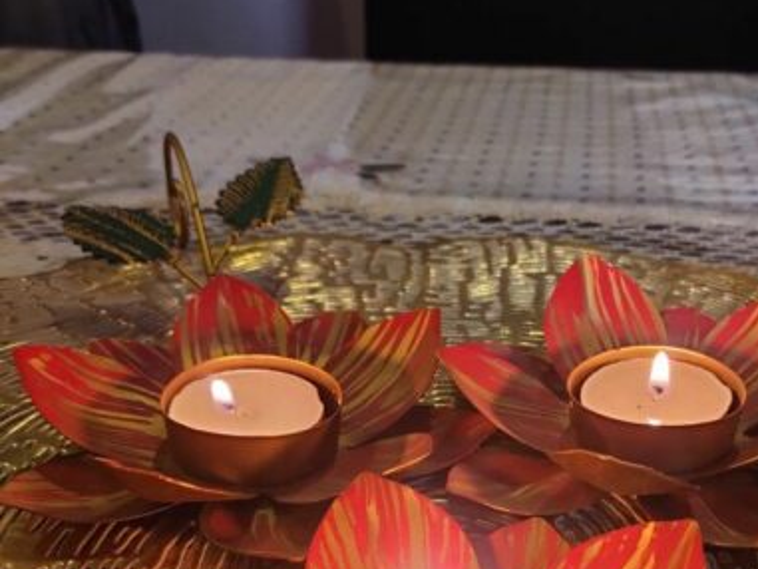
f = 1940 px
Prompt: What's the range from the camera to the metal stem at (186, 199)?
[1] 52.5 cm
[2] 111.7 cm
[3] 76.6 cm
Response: 1

